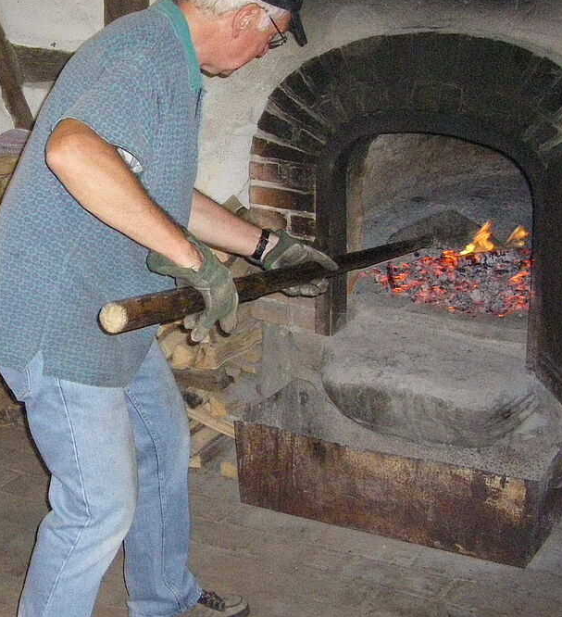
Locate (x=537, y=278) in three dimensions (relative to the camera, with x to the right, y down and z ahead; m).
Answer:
(0.98, -0.11, 3.98)

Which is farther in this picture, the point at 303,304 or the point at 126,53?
the point at 303,304

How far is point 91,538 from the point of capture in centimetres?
261

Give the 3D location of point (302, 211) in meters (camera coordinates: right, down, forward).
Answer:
(0.09, -0.40, 4.26)

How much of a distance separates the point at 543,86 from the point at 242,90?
1218 mm

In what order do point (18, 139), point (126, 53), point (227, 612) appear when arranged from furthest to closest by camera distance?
point (18, 139)
point (227, 612)
point (126, 53)

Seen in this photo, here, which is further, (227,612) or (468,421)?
(468,421)

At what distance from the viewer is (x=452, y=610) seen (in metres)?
3.25

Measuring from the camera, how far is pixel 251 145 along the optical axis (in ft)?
14.0

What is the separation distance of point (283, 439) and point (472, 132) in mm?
1328

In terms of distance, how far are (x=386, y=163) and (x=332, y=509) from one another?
1759 mm

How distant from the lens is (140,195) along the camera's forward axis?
233 cm

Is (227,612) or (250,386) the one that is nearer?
(227,612)

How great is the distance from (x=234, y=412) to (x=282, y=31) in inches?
77.9

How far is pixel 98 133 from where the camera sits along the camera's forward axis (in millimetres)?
2305

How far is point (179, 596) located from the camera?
315 centimetres

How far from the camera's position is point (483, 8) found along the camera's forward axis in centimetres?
364

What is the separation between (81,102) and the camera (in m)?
2.33

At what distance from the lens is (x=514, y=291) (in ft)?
14.6

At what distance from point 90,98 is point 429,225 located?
2685 millimetres

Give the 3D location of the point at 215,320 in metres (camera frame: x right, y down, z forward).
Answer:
(-0.16, 0.03, 2.62)

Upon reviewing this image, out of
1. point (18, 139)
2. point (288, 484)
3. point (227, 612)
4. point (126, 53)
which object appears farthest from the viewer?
point (18, 139)

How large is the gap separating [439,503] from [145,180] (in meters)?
1.63
